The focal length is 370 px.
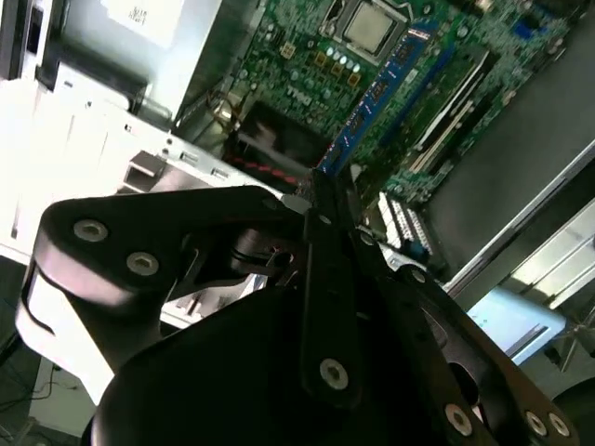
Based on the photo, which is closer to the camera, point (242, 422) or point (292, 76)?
point (242, 422)

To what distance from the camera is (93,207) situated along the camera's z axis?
0.080m

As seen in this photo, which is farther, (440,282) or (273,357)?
(440,282)

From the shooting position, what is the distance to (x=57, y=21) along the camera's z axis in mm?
208

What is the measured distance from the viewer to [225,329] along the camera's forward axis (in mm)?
74

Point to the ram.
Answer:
(376, 88)

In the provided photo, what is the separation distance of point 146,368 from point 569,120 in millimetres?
314

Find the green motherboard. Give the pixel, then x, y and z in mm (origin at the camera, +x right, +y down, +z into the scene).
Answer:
(306, 36), at (9, -169, 338)

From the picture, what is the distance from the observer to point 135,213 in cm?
8.5

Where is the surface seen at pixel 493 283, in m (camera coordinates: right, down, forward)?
(0.148, 0.048, 0.275)

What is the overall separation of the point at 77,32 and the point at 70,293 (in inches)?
8.21

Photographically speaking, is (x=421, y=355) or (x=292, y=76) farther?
(x=292, y=76)

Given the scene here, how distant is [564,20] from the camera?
31.6 cm

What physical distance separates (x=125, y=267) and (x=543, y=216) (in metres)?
0.266

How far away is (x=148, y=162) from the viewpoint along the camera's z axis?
39.3cm

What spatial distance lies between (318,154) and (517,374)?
22.6cm

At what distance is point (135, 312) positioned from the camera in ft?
0.234

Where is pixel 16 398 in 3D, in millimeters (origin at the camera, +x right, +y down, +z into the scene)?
(-1499, 955, 1951)

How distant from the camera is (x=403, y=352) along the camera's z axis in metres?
0.079
